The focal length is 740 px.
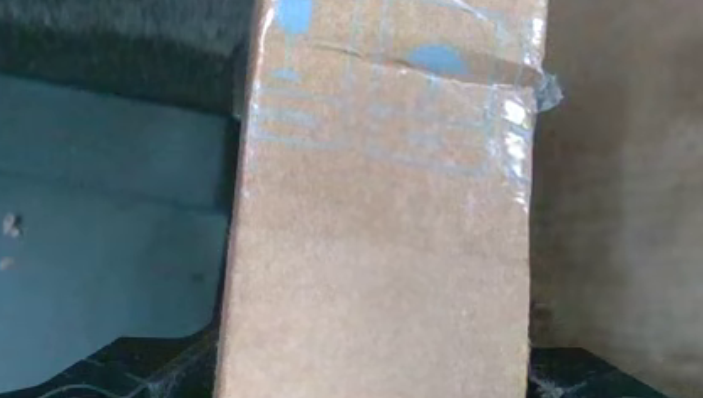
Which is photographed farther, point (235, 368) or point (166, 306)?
point (166, 306)

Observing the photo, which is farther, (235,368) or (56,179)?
(56,179)

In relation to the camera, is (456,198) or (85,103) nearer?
(456,198)

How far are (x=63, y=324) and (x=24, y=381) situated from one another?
30 mm

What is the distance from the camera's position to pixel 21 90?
0.32 m

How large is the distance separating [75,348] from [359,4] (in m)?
0.25

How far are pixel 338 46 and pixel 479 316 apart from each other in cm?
5.0

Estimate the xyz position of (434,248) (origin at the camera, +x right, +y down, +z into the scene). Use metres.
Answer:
(0.013, 0.008, 0.122)

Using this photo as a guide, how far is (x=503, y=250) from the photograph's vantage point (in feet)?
0.41

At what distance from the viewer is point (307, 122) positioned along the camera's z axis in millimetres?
122

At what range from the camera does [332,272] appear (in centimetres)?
11.8

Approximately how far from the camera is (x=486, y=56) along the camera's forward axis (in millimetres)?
128

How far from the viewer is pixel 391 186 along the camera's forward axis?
0.401 feet

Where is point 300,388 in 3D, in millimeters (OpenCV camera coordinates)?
(-8, 30, 114)

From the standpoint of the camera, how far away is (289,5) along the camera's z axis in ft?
0.41

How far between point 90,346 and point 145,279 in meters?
0.04

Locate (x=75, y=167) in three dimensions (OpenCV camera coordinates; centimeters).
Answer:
(-12.2, -1.4, 32.1)

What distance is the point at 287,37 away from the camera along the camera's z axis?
4.87 inches

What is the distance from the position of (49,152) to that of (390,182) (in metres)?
0.24

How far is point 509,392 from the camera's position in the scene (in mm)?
120
